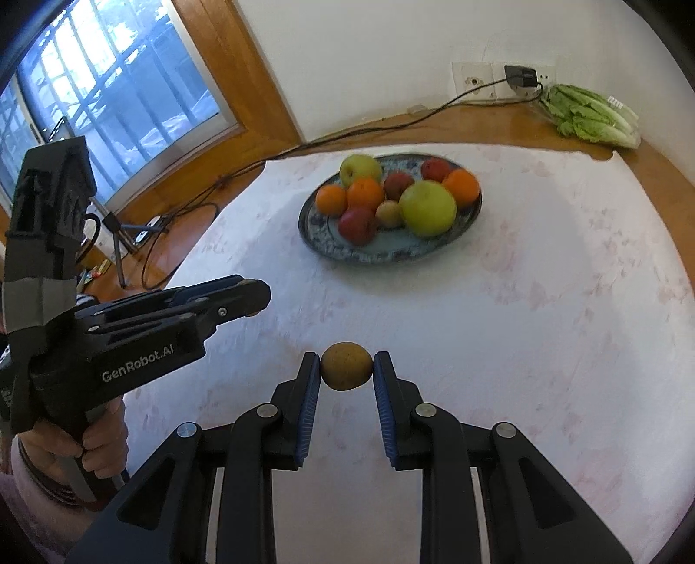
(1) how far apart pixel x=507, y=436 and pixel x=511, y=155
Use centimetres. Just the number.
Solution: 32.8
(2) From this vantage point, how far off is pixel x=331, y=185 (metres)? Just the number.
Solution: 0.250
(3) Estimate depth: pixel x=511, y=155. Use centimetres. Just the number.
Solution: 25.7
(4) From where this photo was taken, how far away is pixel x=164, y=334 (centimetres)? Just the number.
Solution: 8.6
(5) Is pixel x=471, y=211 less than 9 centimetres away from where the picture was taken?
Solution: No.
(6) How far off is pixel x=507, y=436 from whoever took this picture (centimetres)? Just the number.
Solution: 6.2
